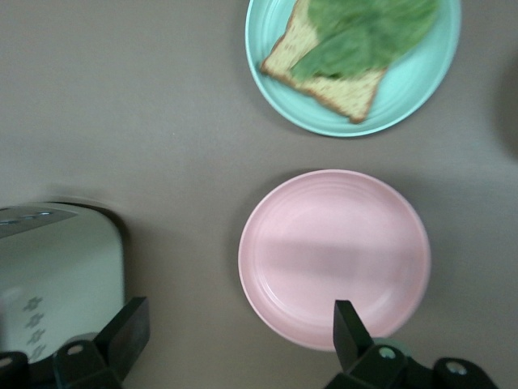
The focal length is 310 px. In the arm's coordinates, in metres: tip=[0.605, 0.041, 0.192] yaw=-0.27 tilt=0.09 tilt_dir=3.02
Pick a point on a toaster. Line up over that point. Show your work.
Toaster: at (53, 267)
Spot straight below the gripper: (267, 236)
Gap right in the image: about -0.168 m
Gap up in the image: about 0.000 m
Image right, in the arm's axes = (cos(yaw), sin(yaw)) = (cos(-0.27), sin(-0.27)) = (0.964, -0.267)
Image up, in the arm's axes = (-sin(yaw), cos(yaw)) = (0.267, 0.964)
Move = gap right * image right + gap up * image up = -0.168 * (0.964, -0.267) + 0.000 * (0.267, 0.964) = (-0.162, 0.045) m
Target = tip + move = (0.605, 0.041) + (-0.162, 0.045) = (0.443, 0.086) m
Distance to move = sqrt((-0.162)^2 + 0.045^2) = 0.168 m
Lined up to begin with (within 0.02 m)? 0.168 >= 0.02, so no
